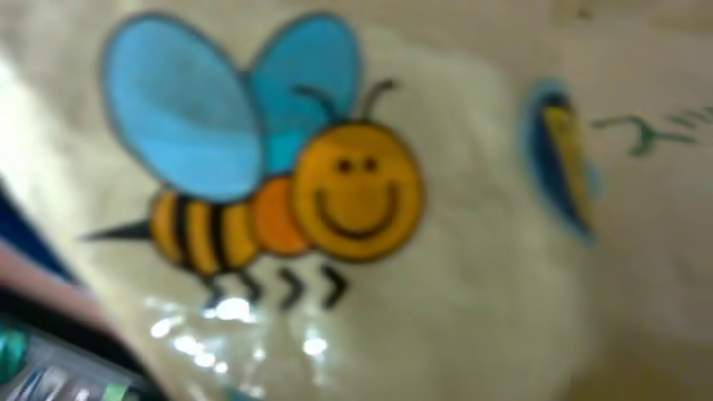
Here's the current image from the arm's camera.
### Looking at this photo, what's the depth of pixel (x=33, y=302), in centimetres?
25.4 cm from the camera.

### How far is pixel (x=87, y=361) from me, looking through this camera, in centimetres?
About 25.0 cm from the camera.

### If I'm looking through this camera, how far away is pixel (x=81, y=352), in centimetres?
About 24.8 cm from the camera.

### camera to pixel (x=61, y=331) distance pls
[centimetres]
24.9 cm.

